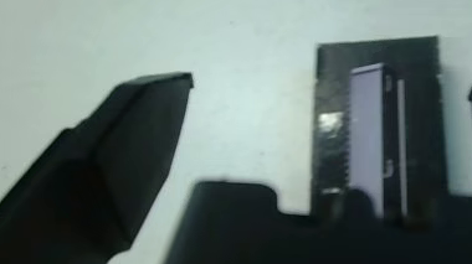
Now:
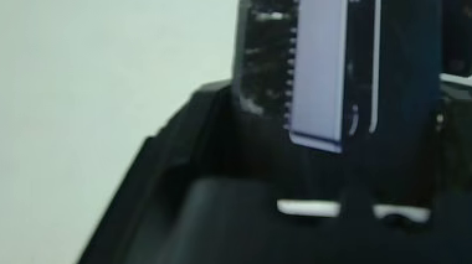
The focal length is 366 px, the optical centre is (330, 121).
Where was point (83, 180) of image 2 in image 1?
hidden
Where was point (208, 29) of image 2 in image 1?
out of view
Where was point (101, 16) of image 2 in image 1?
out of view
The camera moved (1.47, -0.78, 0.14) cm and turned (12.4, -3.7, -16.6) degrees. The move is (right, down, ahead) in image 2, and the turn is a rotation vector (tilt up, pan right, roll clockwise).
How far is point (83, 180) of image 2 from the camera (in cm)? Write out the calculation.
Same point in image 1: hidden, so can't triangulate
Depth ~ 21.2 cm
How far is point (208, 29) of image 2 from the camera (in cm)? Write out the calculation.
Same point in image 1: out of view, so can't triangulate
Depth ~ 26.2 cm
